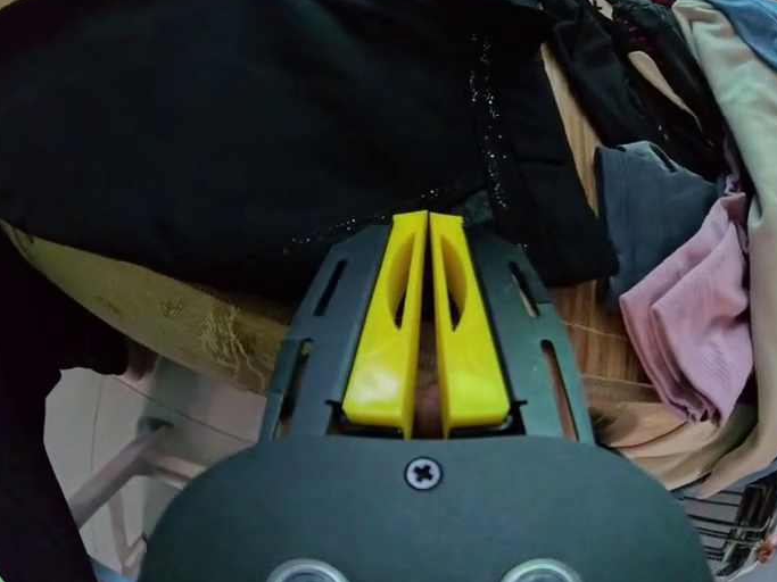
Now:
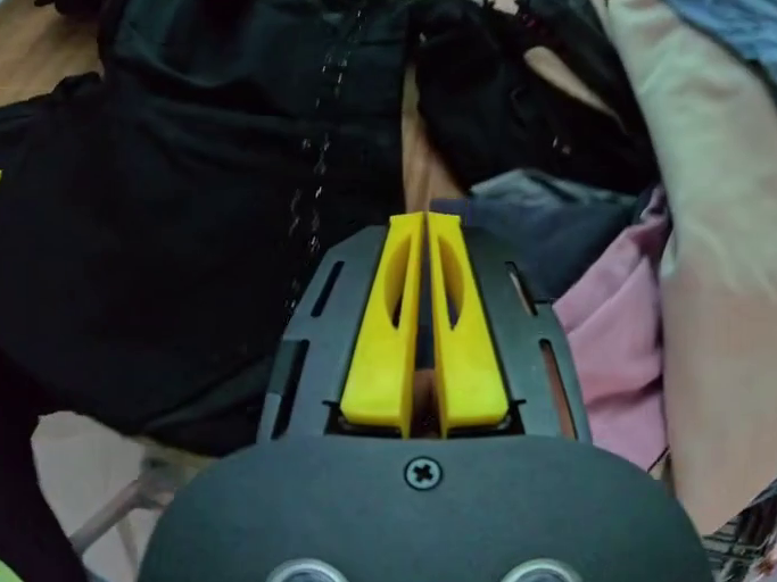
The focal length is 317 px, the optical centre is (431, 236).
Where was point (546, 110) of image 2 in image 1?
[647, 102]
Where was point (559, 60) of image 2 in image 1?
[654, 65]
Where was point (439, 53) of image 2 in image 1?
[578, 34]
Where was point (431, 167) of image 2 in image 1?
[583, 123]
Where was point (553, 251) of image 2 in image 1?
[683, 201]
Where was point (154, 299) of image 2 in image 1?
[372, 171]
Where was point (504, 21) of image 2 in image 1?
[608, 21]
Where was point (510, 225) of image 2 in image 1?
[654, 176]
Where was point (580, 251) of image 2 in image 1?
[697, 205]
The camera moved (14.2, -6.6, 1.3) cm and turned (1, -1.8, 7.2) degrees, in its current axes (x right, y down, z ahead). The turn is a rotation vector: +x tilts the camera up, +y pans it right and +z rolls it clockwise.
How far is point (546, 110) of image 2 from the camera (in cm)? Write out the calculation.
Same point in image 1: (647, 102)
Lens distortion: too large to triangulate
Depth by eye ≈ 31.8 cm
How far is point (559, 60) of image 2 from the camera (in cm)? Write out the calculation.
Same point in image 1: (654, 65)
Lens distortion: too large to triangulate
Depth by eye ≈ 32.2 cm
